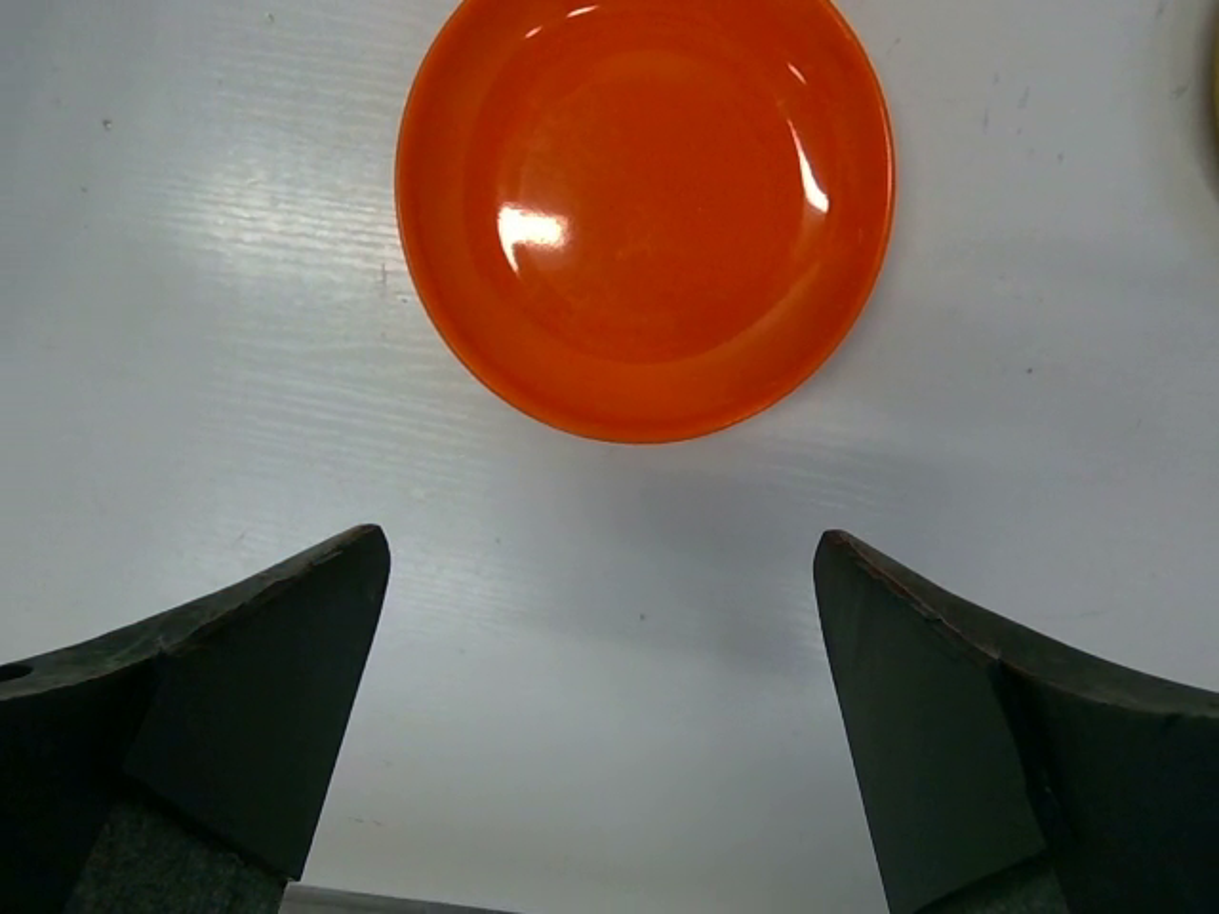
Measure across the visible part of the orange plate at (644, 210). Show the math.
True size ≈ 15.4 cm
Edges: (397, 221), (890, 221)
Size in pixels = 890 − 397 = 493 px
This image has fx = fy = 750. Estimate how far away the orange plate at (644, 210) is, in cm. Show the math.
Distance from the camera = focal length × true size / size in pixels = 750 × 15.4 / 493 = 23.4 cm
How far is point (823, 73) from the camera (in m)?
0.23
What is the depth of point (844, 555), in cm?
12.9
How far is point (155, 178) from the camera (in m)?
0.24
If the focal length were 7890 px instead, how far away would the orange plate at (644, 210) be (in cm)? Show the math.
Distance from the camera = focal length × true size / size in pixels = 7890 × 15.4 / 493 = 246.5 cm
